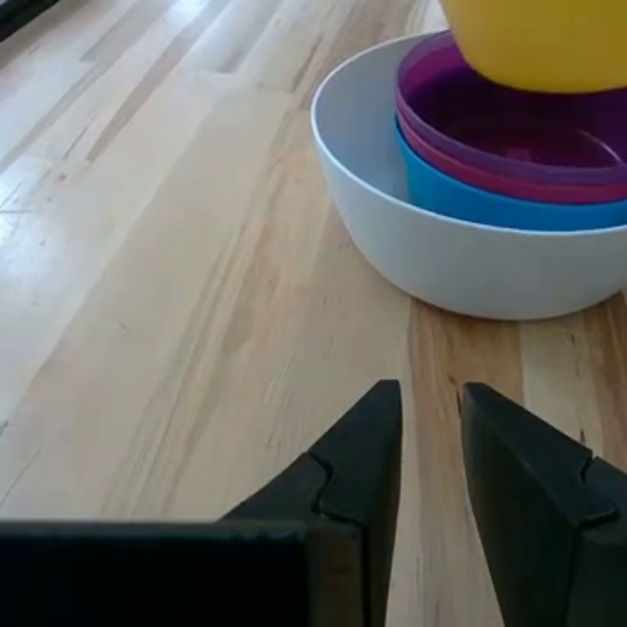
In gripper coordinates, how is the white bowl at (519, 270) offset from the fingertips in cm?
The white bowl at (519, 270) is 3.4 cm to the right, 0.7 cm up and 8.4 cm forward.
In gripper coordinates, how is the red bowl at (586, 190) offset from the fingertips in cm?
The red bowl at (586, 190) is 5.7 cm to the right, 3.1 cm up and 9.5 cm forward.
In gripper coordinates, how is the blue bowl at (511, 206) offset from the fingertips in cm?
The blue bowl at (511, 206) is 3.3 cm to the right, 2.6 cm up and 9.9 cm forward.
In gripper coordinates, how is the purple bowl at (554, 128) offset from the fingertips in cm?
The purple bowl at (554, 128) is 7.2 cm to the right, 4.9 cm up and 19.2 cm forward.
